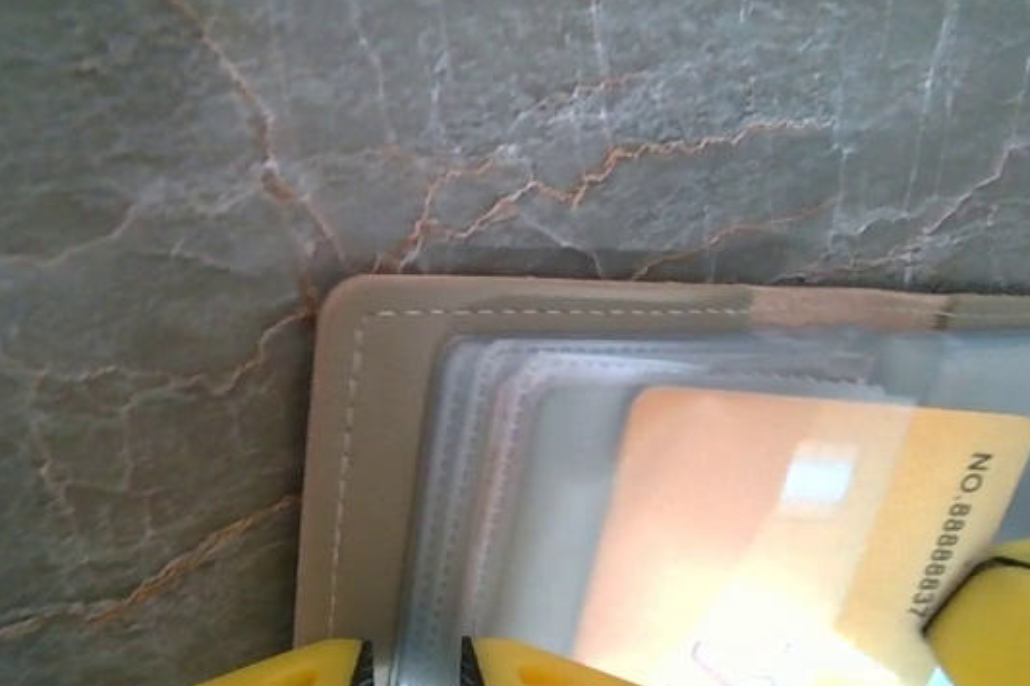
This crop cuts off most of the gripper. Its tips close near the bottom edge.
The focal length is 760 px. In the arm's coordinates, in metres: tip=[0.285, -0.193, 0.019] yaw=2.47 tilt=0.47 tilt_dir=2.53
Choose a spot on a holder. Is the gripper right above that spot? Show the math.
Holder: at (344, 507)
Where the gripper would land: (410, 665)
Error right in the image ≈ -0.006 m
Error up in the image ≈ 0.023 m
Image right, in the arm's axes = (cos(yaw), sin(yaw)) = (cos(2.47), sin(2.47)) = (-0.783, 0.622)
Image up, in the arm's axes = (-sin(yaw), cos(yaw)) = (-0.622, -0.783)
Move = error right × image right + error up × image up = -0.006 × (-0.783, 0.622) + 0.023 × (-0.622, -0.783) = (-0.010, -0.022) m
Target = tip + move = (0.285, -0.193) + (-0.010, -0.022) = (0.275, -0.215) m
Distance to move = √((-0.010)² + (-0.022)²) = 0.024 m
Lined up (within 0.02 m)? 0.024 ≥ 0.02, so no
